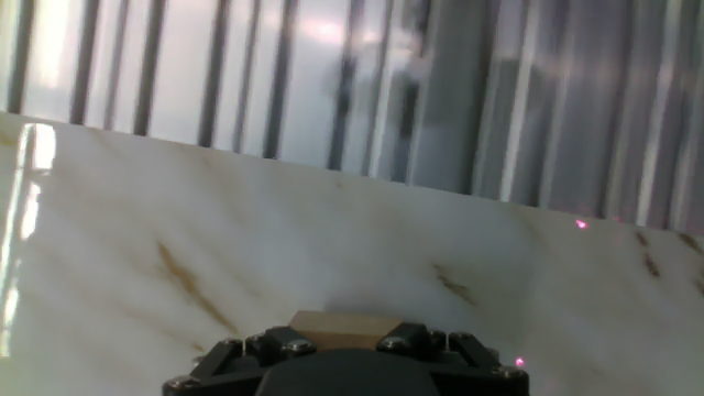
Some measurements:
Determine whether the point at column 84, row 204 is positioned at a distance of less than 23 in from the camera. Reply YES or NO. YES
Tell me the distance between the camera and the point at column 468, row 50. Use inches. around 11.6 in
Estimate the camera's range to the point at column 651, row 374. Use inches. around 11.5 in
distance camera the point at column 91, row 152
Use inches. around 11.9 in
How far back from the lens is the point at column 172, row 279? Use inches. around 11.9 in
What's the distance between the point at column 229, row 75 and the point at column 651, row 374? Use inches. around 12.1 in
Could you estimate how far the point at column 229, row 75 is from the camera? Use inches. around 11.8 in
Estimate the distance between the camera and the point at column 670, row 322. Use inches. around 11.5 in
